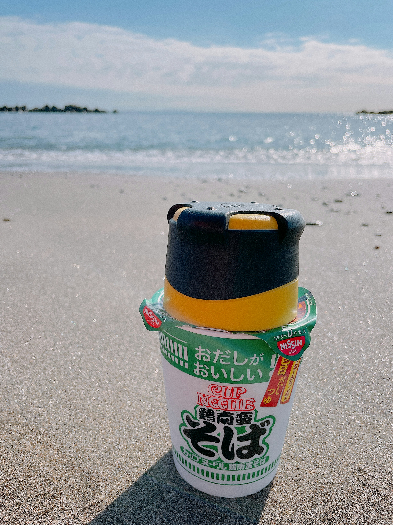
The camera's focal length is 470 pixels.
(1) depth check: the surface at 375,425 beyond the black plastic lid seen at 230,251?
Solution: yes
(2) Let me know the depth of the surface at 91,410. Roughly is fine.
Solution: Roughly 41 centimetres.
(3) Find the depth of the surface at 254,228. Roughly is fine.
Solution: The depth is 27 centimetres.
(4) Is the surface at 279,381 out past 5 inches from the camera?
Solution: yes
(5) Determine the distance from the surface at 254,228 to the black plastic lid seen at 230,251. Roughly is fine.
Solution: That's roughly 2 centimetres.
